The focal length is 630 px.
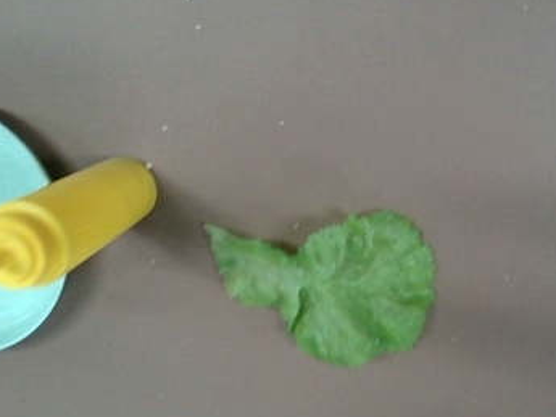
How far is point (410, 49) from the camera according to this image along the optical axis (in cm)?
40.2

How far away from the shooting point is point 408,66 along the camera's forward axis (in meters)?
0.41

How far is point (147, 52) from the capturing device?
1.432ft

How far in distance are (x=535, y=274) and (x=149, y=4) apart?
323 millimetres

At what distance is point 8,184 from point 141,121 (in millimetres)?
111

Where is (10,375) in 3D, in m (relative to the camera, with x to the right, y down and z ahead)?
(-0.215, 0.136, 0.528)

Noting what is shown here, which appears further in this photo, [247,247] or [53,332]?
[53,332]

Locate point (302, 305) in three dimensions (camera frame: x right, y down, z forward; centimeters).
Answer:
(1.8, 7.0, 45.3)

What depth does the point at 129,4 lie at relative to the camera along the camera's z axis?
1.412 ft

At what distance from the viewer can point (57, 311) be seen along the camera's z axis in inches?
19.85

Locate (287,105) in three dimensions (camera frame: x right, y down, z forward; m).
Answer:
(0.008, -0.070, 0.428)

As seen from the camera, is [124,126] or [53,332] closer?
[124,126]

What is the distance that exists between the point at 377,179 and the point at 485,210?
7.8 cm

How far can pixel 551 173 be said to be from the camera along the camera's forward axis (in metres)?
0.41

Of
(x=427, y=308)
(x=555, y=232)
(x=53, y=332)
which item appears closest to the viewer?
(x=555, y=232)

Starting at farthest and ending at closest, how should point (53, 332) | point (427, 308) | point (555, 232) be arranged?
point (53, 332) → point (427, 308) → point (555, 232)

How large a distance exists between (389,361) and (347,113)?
18.8cm

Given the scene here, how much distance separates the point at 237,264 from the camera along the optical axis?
459mm

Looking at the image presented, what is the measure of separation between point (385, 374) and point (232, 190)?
180mm

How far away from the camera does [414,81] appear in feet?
1.34

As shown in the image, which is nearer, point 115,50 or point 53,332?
point 115,50

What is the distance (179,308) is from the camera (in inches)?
19.03

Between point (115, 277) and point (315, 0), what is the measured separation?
0.25 metres
